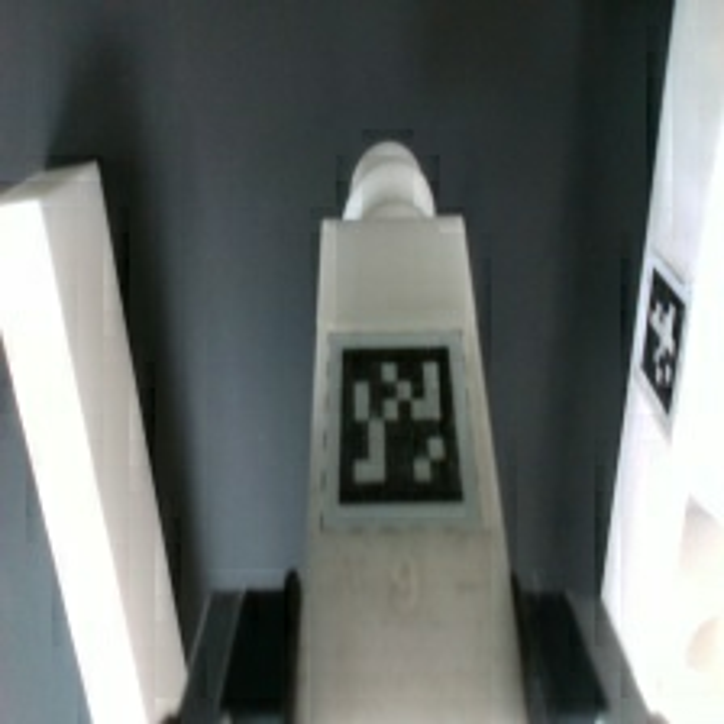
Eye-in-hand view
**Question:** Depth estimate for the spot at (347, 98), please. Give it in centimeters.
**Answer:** 16 centimeters from the camera.

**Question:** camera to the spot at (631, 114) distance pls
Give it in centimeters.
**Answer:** Its depth is about 16 centimeters.

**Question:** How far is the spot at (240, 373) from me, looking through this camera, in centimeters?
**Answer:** The camera is 18 centimeters from the spot at (240, 373).

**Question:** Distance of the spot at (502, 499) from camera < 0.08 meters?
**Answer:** no

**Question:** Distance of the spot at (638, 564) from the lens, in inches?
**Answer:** Close to 7 inches.

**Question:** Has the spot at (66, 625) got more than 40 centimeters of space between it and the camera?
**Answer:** no

